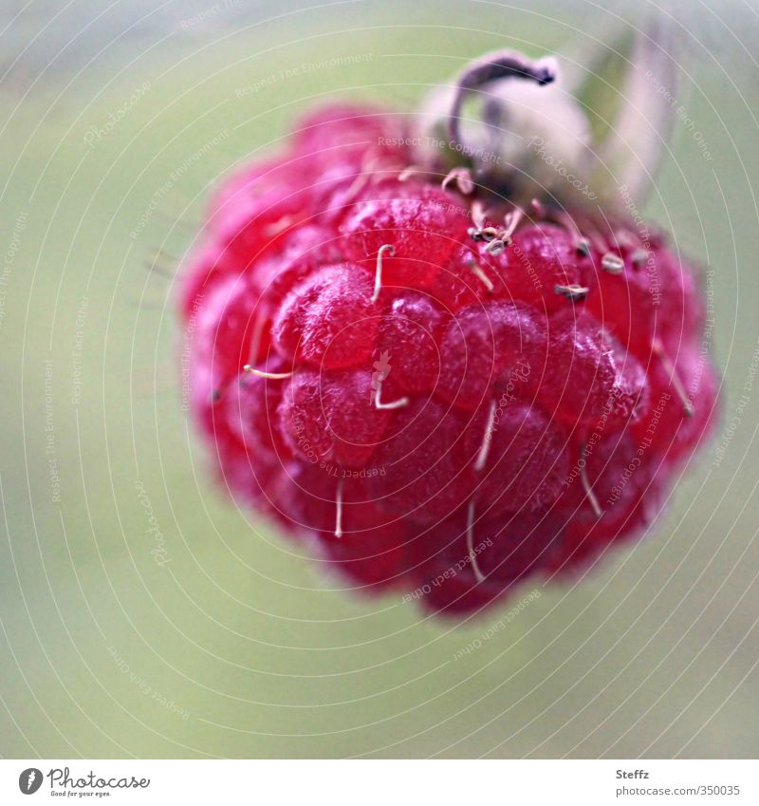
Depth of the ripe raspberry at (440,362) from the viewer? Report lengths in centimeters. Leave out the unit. 3.7
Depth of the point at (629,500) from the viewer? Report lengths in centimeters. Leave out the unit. 4.1
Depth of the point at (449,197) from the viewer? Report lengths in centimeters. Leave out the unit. 3.8
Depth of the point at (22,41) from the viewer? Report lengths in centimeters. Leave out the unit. 4.8
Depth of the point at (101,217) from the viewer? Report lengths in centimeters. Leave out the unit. 5.1
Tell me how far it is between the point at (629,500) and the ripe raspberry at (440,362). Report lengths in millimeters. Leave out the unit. 10
